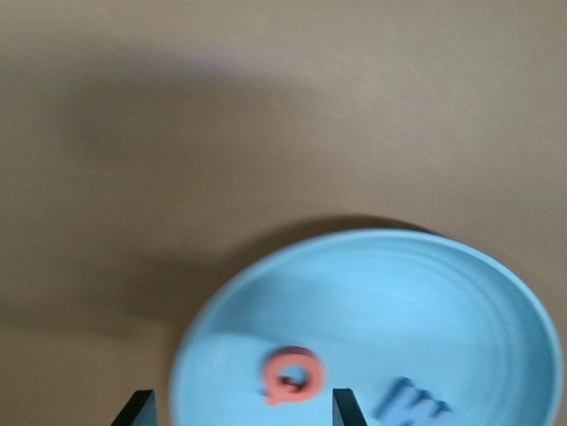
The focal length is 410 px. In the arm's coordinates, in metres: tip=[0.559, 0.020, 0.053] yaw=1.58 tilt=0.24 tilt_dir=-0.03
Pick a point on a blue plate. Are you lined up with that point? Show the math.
Blue plate: at (403, 313)
Where the gripper would land: (250, 337)
Gap right in the picture ≈ 0.078 m
Gap up in the picture ≈ 0.011 m
Picture right, in the arm's axes = (cos(yaw), sin(yaw)) = (cos(1.58), sin(1.58)) = (-0.009, 1.000)
Picture up, in the arm's axes = (-sin(yaw), cos(yaw)) = (-1.000, -0.009)
Move = gap right · picture right + gap up · picture up = 0.078 · (-0.009, 1.000) + 0.011 · (-1.000, -0.009) = (-0.012, 0.078) m
Target = tip + move = (0.559, 0.020) + (-0.012, 0.078) = (0.547, 0.098) m
Length of the move = √((-0.012)² + 0.078²) = 0.079 m
Lined up (within 0.02 m)? 0.079 ≥ 0.02, so no
